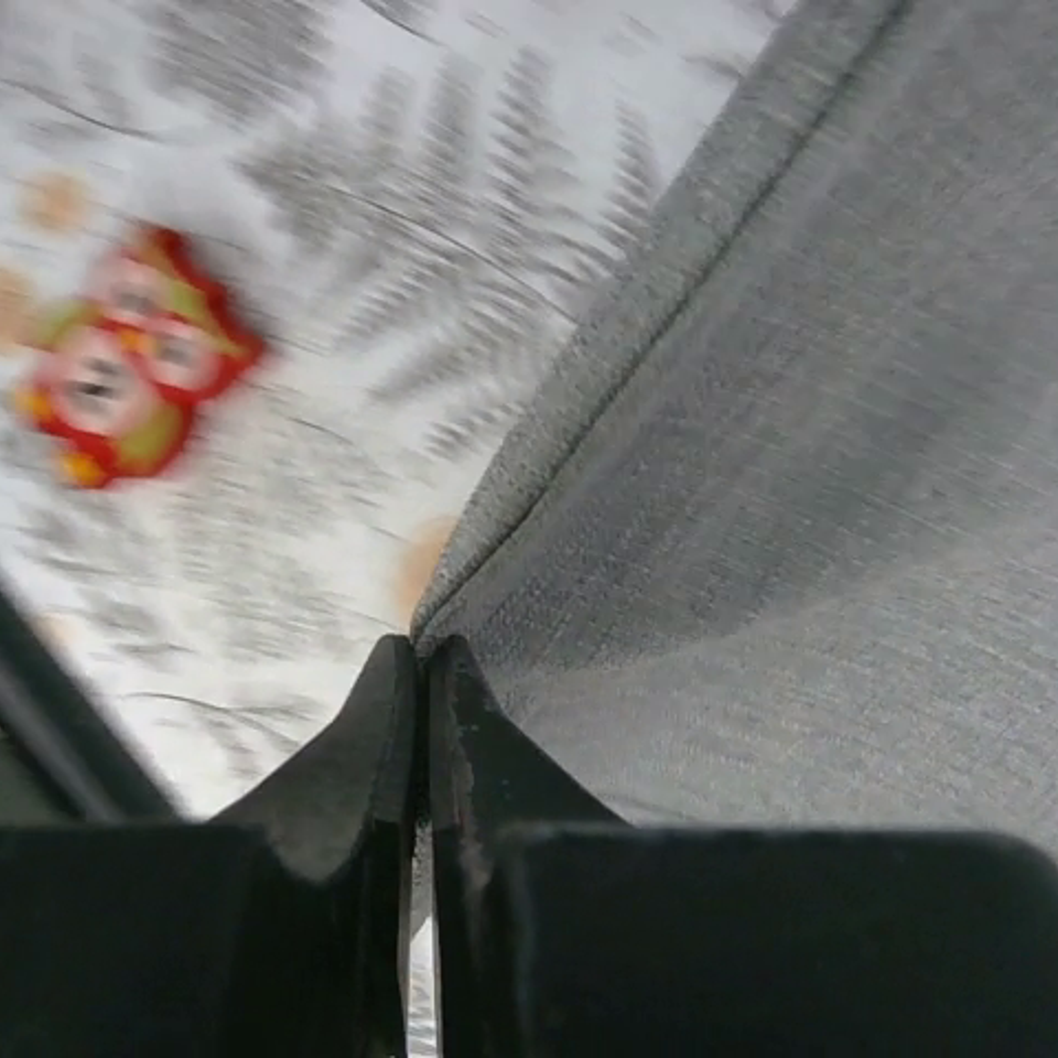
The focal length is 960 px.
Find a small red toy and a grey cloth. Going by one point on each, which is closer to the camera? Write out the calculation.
Small red toy: pixel (150, 347), depth ≈ 26.2 cm
Grey cloth: pixel (898, 567), depth ≈ 22.0 cm
Comparison: 22.0 < 26.2
Closer: grey cloth
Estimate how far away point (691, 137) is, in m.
0.230
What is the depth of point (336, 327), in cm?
26.3
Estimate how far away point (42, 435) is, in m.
0.298
